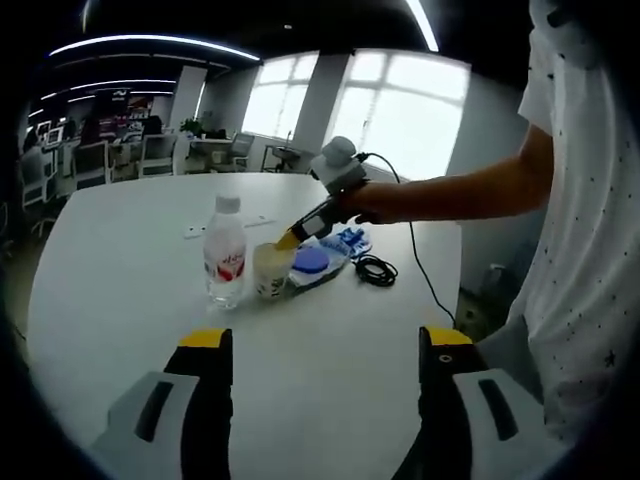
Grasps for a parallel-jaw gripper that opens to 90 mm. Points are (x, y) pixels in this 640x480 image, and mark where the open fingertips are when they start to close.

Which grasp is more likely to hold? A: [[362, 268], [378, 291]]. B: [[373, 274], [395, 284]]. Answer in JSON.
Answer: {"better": "B", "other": "finger_hits_object"}

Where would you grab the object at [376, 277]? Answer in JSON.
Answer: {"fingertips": [[375, 268], [392, 290]]}

